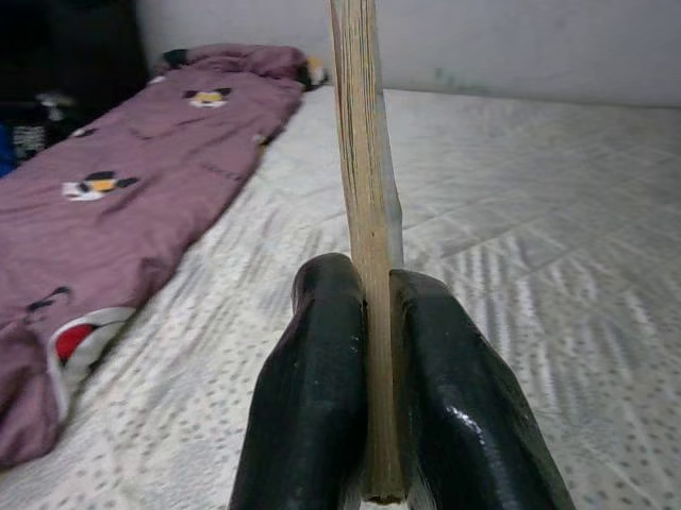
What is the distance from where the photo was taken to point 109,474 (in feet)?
1.325

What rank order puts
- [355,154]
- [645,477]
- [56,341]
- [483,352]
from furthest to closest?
[56,341], [645,477], [355,154], [483,352]

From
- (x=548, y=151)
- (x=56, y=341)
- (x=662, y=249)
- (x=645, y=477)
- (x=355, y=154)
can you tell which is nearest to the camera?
(x=355, y=154)

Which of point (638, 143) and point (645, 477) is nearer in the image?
point (645, 477)

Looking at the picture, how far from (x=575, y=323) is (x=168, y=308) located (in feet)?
1.778

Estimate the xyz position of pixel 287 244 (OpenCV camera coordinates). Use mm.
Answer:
(-89, -15, 700)

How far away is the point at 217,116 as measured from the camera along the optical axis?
42.11 inches

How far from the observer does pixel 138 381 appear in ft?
1.607

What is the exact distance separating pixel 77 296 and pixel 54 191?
0.352 meters

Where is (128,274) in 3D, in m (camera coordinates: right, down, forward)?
(-0.291, 0.028, 0.585)

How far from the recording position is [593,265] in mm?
667

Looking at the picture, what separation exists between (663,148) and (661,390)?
0.780 metres

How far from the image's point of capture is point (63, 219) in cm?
71.9

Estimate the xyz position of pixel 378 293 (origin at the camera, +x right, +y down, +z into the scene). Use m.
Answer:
(0.008, 0.009, 0.095)

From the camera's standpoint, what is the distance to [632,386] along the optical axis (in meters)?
0.490

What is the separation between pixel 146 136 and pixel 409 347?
41.76 inches

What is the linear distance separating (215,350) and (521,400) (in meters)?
0.508

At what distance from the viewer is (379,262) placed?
99mm

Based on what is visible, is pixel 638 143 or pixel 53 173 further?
pixel 638 143

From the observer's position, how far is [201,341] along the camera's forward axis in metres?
0.540

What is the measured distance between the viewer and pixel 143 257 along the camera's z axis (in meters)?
0.611

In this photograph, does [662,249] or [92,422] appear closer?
[92,422]

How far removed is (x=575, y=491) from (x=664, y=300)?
1.155ft
